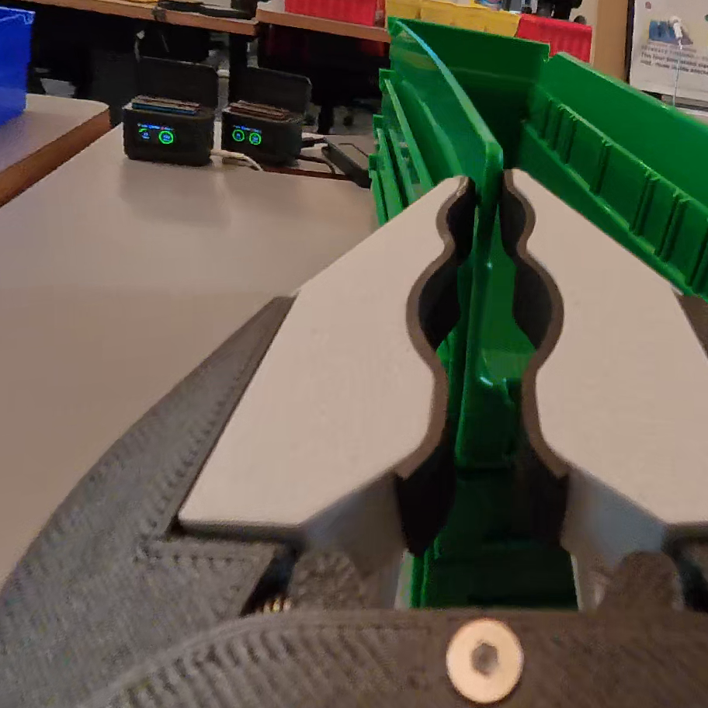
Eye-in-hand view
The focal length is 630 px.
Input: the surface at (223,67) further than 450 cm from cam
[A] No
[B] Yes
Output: [A] No
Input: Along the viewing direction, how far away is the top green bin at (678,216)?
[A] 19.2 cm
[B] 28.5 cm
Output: [A] 19.2 cm
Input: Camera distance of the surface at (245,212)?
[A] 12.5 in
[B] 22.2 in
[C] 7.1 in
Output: [B] 22.2 in
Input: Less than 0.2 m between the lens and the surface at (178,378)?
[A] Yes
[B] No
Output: [B] No
